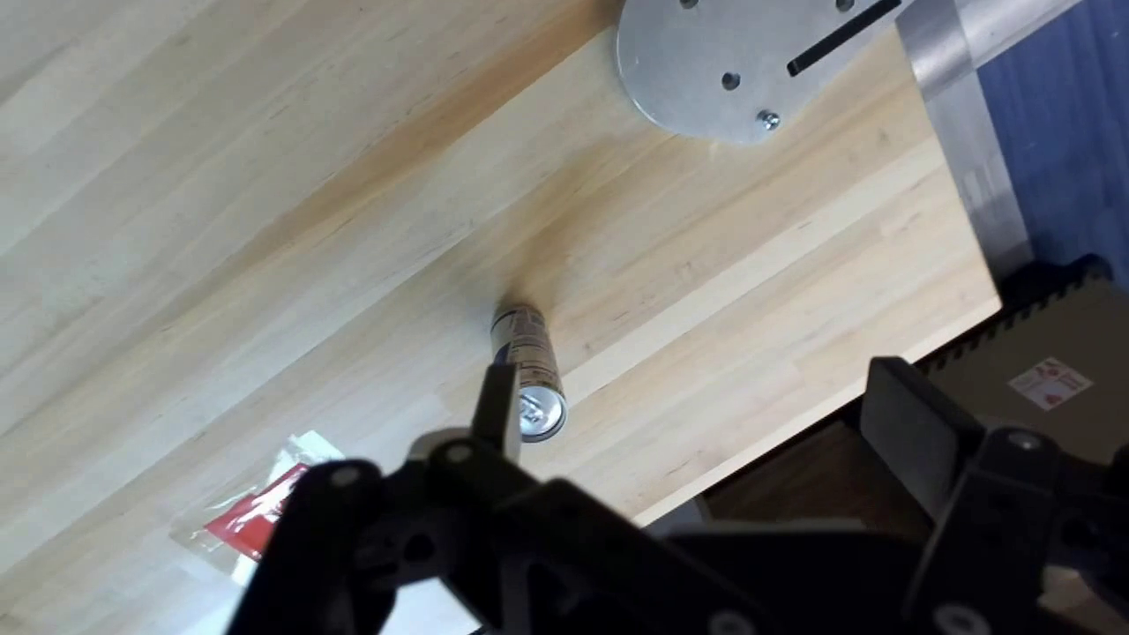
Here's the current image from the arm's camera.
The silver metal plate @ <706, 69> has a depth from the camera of 49.3 centimeters.
